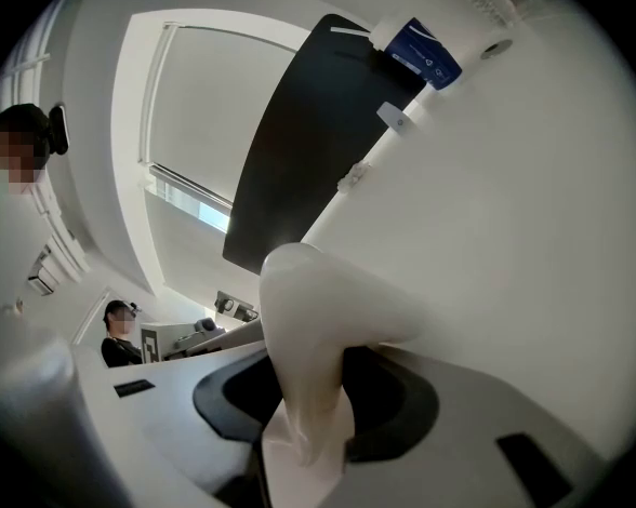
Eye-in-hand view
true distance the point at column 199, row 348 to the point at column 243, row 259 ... 20.3 in
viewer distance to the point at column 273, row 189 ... 15.6 in
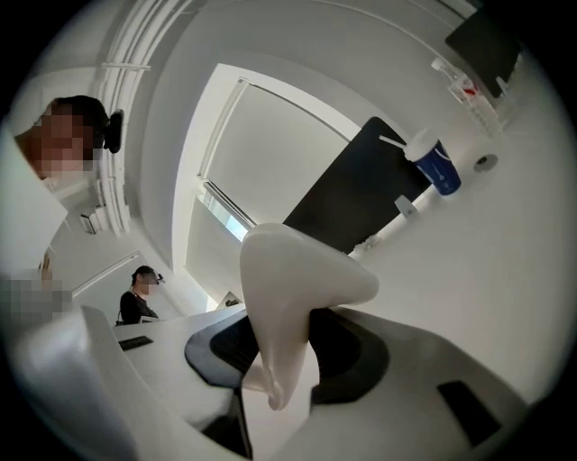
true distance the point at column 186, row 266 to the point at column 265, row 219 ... 57.6 in
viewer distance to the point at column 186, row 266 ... 58.2 in
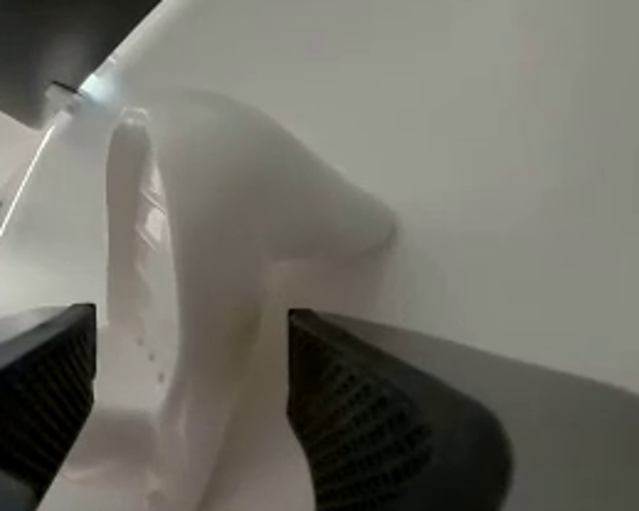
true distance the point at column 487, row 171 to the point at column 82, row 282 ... 11.7 in
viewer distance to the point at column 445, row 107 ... 6.0 in
